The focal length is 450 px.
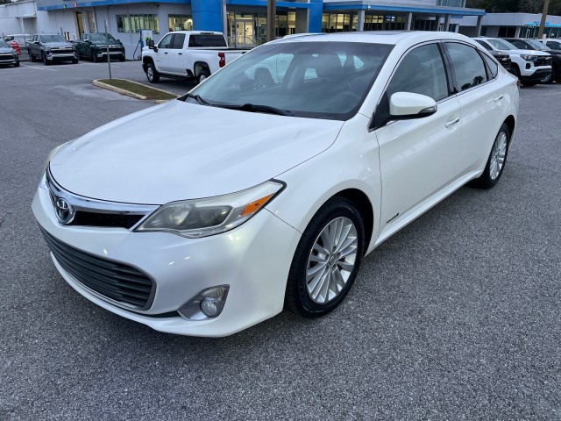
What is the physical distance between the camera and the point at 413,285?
3.25 meters

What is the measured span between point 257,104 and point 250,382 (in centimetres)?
193

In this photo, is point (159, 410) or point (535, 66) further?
point (535, 66)

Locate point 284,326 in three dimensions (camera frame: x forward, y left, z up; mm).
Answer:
(2791, -24, -720)

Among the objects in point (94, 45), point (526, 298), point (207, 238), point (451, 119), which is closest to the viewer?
point (207, 238)

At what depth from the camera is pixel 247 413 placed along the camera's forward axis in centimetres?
217

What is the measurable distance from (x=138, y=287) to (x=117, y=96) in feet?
39.1

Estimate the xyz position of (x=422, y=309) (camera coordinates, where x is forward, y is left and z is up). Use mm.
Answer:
(2971, -940, -651)

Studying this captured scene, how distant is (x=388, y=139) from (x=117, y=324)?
2111 millimetres

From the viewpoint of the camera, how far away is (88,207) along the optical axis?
2318mm

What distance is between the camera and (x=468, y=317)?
2873 mm

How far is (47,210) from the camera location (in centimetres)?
265

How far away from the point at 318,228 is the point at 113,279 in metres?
1.12

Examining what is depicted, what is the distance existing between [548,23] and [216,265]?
72.3 m

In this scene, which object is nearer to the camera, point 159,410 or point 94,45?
point 159,410

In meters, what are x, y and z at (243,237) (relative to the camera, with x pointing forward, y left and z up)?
(2.18, 0.18, -0.13)

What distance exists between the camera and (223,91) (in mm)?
3744

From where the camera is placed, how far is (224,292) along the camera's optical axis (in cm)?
223

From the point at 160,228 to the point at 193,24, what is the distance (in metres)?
32.0

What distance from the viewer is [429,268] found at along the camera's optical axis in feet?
11.4

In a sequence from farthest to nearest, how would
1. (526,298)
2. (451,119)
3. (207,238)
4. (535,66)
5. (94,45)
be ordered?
(94,45), (535,66), (451,119), (526,298), (207,238)

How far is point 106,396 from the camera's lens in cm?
226

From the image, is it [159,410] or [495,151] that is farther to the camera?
[495,151]
